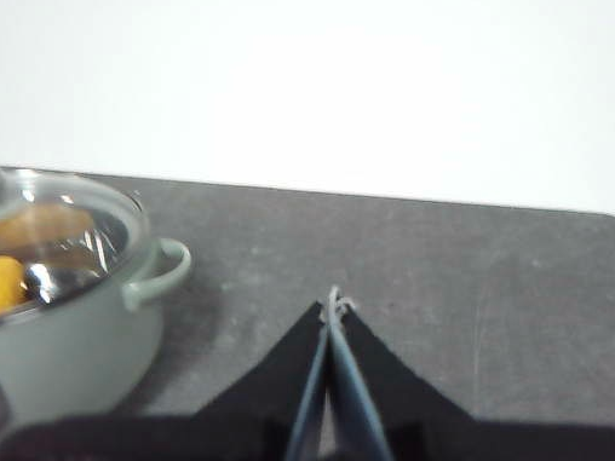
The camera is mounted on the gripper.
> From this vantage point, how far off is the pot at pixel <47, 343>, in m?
0.368
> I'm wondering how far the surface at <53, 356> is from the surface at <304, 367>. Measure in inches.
13.0
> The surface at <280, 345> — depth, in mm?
105
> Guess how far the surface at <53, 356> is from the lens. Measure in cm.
37.4
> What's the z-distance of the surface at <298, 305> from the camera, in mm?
593
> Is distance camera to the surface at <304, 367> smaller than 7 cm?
No.
